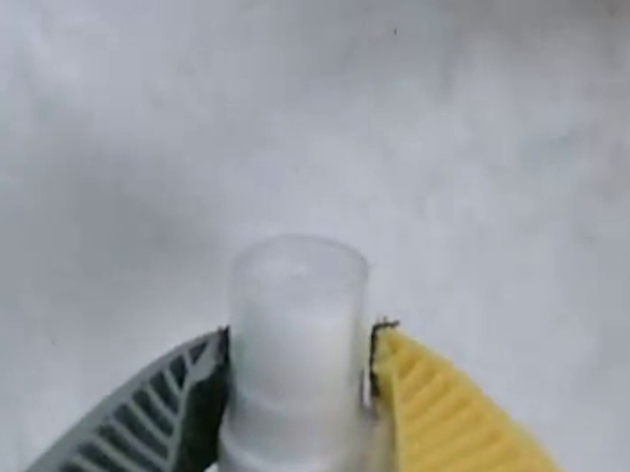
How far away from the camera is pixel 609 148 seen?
0.649 feet

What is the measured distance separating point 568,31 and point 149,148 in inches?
4.25

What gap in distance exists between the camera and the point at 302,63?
0.667 feet

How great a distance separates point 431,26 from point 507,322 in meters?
0.077

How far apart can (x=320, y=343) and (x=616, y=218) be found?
0.111m

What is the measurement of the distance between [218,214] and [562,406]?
10.0cm

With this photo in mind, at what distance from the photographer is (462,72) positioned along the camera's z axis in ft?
0.657

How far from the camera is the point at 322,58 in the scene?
0.203 meters

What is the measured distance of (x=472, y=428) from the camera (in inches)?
4.28

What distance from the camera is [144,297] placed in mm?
212

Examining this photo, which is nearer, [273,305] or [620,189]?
[273,305]

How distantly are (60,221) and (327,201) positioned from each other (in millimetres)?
70

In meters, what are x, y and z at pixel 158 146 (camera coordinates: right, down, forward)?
(-0.040, -0.023, 0.208)

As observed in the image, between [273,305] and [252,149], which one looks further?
[252,149]

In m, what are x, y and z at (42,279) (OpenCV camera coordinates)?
(-0.072, 0.011, 0.213)

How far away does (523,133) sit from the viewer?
20.0 cm

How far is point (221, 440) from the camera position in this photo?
0.124m

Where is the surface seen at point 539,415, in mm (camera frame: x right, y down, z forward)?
(57, 46, 207)

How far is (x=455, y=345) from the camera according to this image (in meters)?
0.209

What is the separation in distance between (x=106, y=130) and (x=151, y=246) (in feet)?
0.105

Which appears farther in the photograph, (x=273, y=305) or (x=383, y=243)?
(x=383, y=243)
